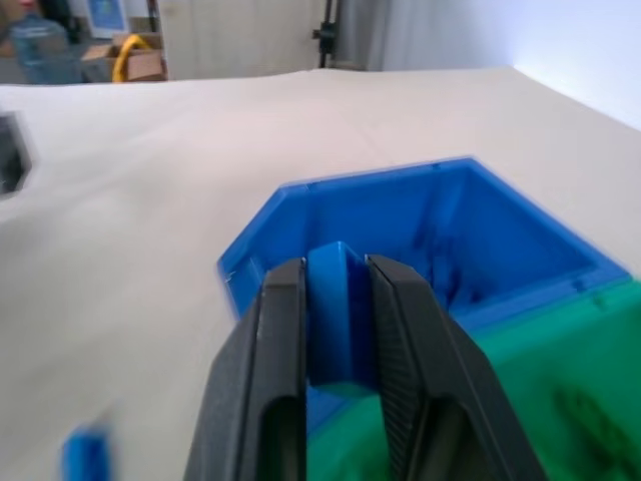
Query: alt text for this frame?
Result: A dark two-finger gripper holds a blue block in front of blue and green bins on a pale table.
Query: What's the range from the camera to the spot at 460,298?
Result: 0.272 m
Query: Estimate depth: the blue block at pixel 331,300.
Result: 0.082 m
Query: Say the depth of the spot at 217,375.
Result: 0.065 m
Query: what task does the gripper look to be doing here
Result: sorting blocks into bins by color
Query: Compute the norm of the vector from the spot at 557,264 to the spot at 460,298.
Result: 0.064 m
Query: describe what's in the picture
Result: A gripper is holding a blue block near a blue bin and a green bin on a light tabletop, with another blue piece at the lower left and a blurry room behind.
